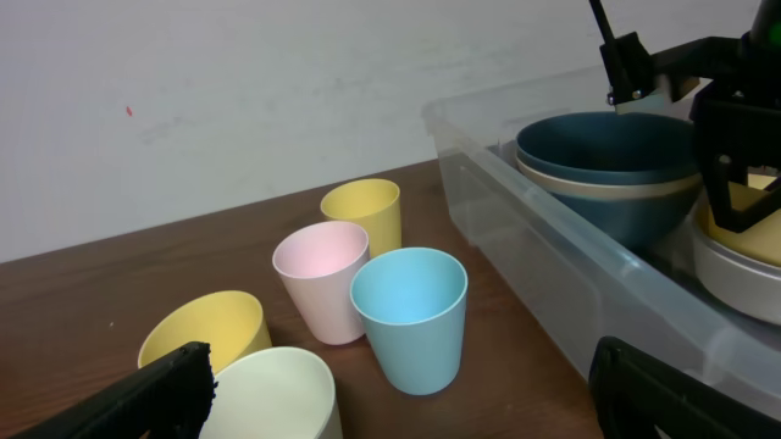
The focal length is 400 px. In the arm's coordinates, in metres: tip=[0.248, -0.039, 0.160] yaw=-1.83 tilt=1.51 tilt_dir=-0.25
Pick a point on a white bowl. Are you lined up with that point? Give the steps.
White bowl: at (738, 274)
Where the gripper would land if lowered vertically: below the image
Error right in the image ~ 0.214 m
Error up in the image ~ 0.138 m
Image right, in the arm's axes = (cos(yaw), sin(yaw)) = (cos(-1.83), sin(-1.83)) = (-0.256, -0.967)
Image up, in the arm's axes = (-sin(yaw), cos(yaw)) = (0.967, -0.256)
Move = error right * image right + error up * image up = 0.214 * (-0.256, -0.967) + 0.138 * (0.967, -0.256) = (0.079, -0.242) m
Goal = tip + move = (0.248, -0.039) + (0.079, -0.242) = (0.327, -0.281) m
Length of the move = sqrt(0.079**2 + (-0.242)**2) = 0.255 m
Lined up (within 0.02 m)? 0.255 >= 0.02, so no
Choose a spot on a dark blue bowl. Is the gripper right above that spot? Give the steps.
Dark blue bowl: at (610, 134)
Where the gripper would land if lowered vertically: below the image
Error right in the image ~ 0.216 m
Error up in the image ~ 0.332 m
Image right, in the arm's axes = (cos(yaw), sin(yaw)) = (cos(-1.83), sin(-1.83)) = (-0.256, -0.967)
Image up, in the arm's axes = (-sin(yaw), cos(yaw)) = (0.967, -0.256)
Move = error right * image right + error up * image up = 0.216 * (-0.256, -0.967) + 0.332 * (0.967, -0.256) = (0.266, -0.294) m
Goal = tip + move = (0.248, -0.039) + (0.266, -0.294) = (0.514, -0.333) m
Length of the move = sqrt(0.266**2 + (-0.294)**2) = 0.396 m
Lined up (within 0.02 m)? 0.396 >= 0.02, so no
